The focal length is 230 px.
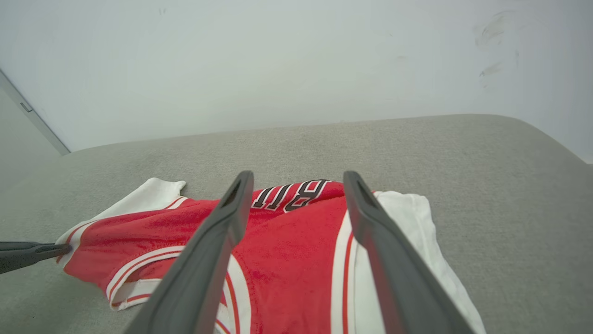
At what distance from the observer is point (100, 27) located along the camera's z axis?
22.19 inches

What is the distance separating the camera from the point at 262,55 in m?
0.564

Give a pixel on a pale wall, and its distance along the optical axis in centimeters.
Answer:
[296,60], 56.1 centimeters

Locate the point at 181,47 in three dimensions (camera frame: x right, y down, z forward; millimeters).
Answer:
(-290, -301, 573)

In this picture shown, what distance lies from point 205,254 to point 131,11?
71.8cm

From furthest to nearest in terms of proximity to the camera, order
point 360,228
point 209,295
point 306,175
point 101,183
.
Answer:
point 101,183 > point 306,175 > point 360,228 > point 209,295

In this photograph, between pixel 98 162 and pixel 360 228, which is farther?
pixel 98 162

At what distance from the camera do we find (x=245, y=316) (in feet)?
0.609

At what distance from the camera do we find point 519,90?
53.6cm

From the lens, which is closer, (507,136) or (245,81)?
(507,136)

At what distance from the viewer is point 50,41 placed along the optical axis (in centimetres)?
60.1

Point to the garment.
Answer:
(296, 241)

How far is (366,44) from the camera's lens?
52.2 cm

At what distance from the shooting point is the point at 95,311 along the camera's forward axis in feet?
0.718

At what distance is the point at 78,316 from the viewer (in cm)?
21.8

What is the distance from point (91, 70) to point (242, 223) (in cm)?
85.5

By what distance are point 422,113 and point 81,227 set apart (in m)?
0.712

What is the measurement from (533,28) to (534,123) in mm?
255

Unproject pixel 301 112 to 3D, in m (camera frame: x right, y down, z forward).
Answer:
(0.020, -0.149, 0.642)
